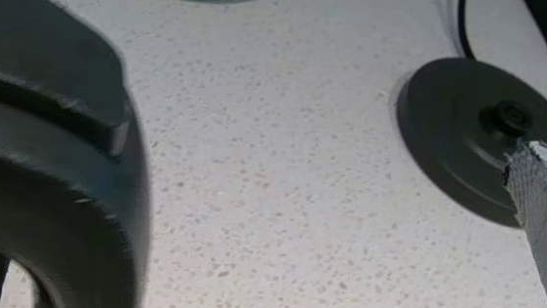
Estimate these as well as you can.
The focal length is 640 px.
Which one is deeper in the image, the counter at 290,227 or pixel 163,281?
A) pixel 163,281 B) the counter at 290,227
B
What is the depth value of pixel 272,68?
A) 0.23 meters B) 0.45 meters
B
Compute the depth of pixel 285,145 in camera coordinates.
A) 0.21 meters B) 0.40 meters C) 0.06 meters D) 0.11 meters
B
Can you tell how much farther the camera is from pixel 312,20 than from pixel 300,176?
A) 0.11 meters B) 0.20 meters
A
